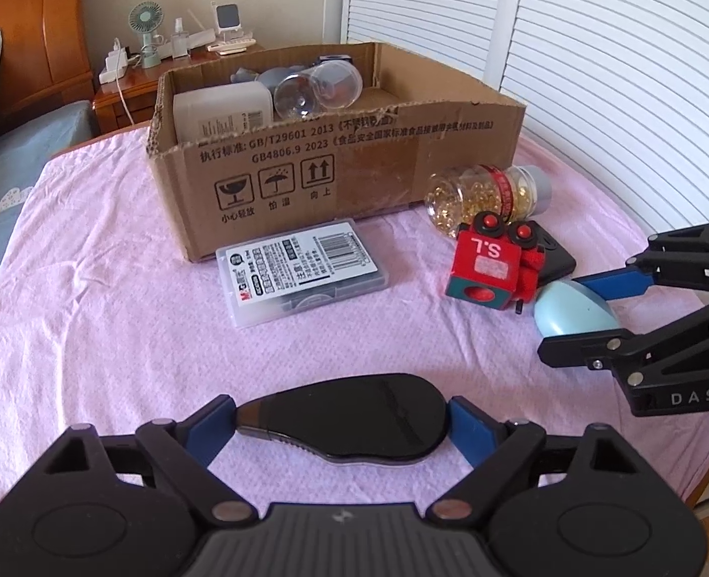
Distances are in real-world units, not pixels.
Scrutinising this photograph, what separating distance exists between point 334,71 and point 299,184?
18.9 centimetres

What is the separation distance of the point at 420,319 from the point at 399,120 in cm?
11.5

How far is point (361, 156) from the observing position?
21.2cm

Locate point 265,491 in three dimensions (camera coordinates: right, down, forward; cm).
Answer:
(-3.6, 8.2, 13.3)

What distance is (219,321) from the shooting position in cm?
19.0

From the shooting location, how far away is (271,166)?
0.192 m

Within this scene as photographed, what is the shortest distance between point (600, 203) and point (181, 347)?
368mm

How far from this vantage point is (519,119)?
0.239 m

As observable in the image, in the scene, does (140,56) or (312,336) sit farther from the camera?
(140,56)

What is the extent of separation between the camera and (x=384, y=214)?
0.845ft

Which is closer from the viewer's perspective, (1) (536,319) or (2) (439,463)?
(2) (439,463)

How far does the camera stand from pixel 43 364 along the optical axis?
15.9 cm

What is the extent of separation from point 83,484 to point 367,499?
0.112 m

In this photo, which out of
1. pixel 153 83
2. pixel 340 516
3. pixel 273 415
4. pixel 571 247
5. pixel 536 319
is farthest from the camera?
pixel 153 83

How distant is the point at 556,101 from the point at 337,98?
1.397 feet

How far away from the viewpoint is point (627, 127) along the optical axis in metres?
0.407

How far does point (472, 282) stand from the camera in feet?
0.624

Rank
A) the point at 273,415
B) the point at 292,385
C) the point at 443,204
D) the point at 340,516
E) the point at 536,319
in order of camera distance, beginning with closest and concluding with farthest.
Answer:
the point at 340,516 → the point at 273,415 → the point at 292,385 → the point at 536,319 → the point at 443,204

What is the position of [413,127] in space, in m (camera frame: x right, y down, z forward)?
(0.036, -0.098, 0.212)

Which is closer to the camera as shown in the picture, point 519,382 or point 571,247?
point 519,382

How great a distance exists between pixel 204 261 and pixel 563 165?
354 mm

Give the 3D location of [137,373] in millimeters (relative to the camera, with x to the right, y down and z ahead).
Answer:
(-110, 42, 164)

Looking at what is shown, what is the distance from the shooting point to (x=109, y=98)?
66.0cm
